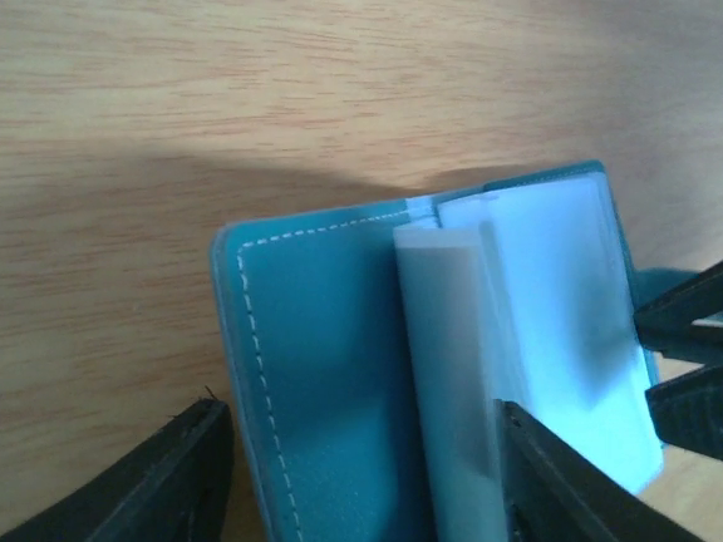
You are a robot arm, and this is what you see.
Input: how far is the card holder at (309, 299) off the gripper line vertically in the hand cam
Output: Just 2.7 cm up.
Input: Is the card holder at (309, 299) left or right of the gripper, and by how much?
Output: It's 0.9 cm to the left.
